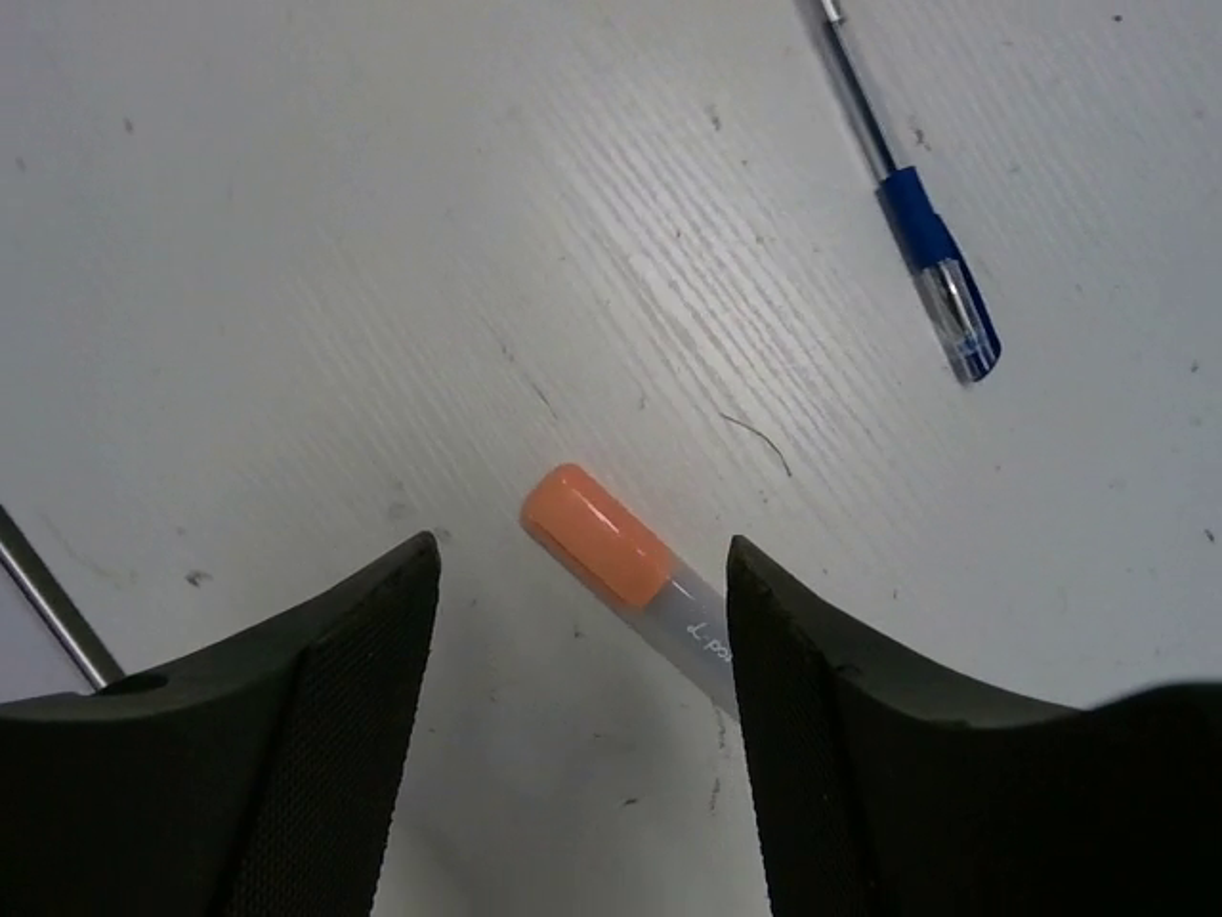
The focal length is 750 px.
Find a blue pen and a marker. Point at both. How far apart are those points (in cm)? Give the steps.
Blue pen: pixel (948, 287), depth ≈ 21.8 cm
Marker: pixel (587, 530), depth ≈ 21.2 cm
Difference in the image plane ≈ 12.7 cm
Depth difference = 21.8 - 21.2 = 0.6 cm
Distance = √(difference in the image plane² + depth difference²) = √(12.7² + 0.6²) = 12.7 cm
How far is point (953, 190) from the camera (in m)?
0.224
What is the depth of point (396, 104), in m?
0.223
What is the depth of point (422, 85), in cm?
22.3
